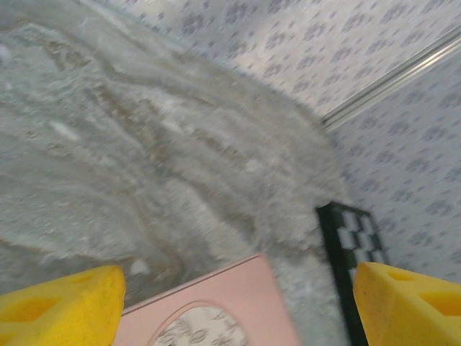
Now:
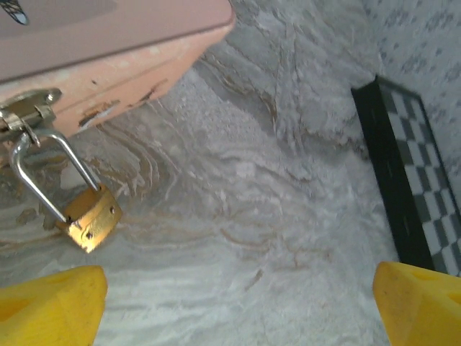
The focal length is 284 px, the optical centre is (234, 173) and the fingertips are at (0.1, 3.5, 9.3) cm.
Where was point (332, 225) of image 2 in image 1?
[291, 311]
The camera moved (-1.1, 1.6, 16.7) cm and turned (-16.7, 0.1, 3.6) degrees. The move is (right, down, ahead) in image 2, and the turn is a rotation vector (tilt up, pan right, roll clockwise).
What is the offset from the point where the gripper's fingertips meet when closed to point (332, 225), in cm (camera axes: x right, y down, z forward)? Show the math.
Match in image 1: (291, 311)
Lens distortion: small
With the camera's turn undone = (291, 311) rotated by (16.7, -0.1, -3.6) degrees = (291, 216)
Disparity in x = 291 − 332 = -41 px
Pixels from centre = 291 − 234 = 57 px
Depth = (focal length × move right − pixels from centre × move ahead) ÷ disparity = (284 × (-1.1) − 57 × 16.7) ÷ (-41) = (-312.4 − 951.9) ÷ (-41) = -1264.3 ÷ (-41) = 30.8 cm
Right of the camera = (x − centre x) × depth ÷ focal length = (332 − 234) × 30.8 ÷ 284 = 10.6 cm
Down from the camera = (y − centre y) × depth ÷ focal length = (225 − 173) × 30.8 ÷ 284 = 5.6 cm
Offset = (right, down, depth) − fingertips = (10.6, 5.6, 30.8) − (0.1, 3.5, 9.3) = (10.5, 2.1, 21.5) cm
Would the fingertips close on that exact spot? no
